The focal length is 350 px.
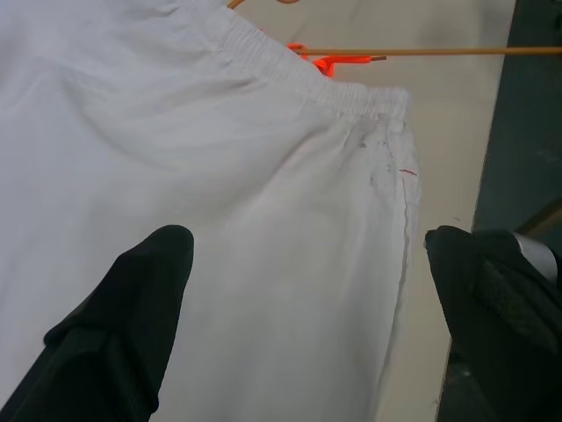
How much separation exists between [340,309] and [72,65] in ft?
0.727

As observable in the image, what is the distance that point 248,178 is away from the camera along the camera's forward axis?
18.5cm

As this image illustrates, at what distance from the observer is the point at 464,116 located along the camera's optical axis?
26.3 centimetres

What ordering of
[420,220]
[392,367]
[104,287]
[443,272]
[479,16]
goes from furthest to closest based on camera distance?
[479,16], [420,220], [392,367], [443,272], [104,287]

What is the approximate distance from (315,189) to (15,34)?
231 mm

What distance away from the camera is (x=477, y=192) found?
21.8 cm

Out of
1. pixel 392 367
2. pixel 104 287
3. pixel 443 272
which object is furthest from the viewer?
pixel 392 367

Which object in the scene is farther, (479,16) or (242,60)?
(479,16)

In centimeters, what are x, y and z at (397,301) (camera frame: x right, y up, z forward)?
(5.4, -4.2, 16.2)

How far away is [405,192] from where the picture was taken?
0.636 ft

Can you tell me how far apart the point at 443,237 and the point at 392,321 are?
8.1 cm

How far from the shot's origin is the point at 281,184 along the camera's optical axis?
0.615 ft

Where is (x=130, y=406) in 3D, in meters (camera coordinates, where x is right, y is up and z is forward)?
(-0.027, -0.035, 0.062)

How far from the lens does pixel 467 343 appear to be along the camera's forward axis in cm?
7.8

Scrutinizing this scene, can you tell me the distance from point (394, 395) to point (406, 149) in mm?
135

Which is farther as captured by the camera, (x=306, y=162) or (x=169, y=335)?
(x=306, y=162)

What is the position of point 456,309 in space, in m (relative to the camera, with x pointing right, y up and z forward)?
(0.042, -0.023, 0.082)

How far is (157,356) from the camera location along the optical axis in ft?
0.232

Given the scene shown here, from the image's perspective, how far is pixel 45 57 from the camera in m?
0.222

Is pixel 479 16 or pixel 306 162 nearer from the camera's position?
pixel 306 162

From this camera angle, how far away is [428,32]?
336mm

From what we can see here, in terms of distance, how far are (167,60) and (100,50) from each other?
1.80 inches

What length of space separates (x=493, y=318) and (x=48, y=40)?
293 mm
